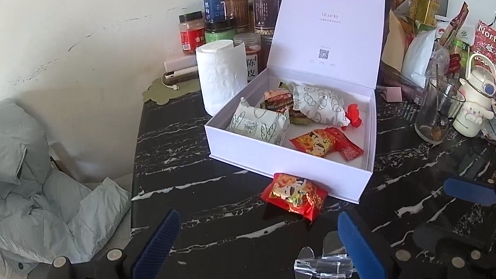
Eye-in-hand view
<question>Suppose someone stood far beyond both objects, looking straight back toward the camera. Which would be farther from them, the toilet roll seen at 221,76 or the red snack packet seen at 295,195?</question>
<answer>the red snack packet</answer>
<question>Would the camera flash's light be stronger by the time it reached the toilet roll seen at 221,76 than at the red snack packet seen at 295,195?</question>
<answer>no</answer>
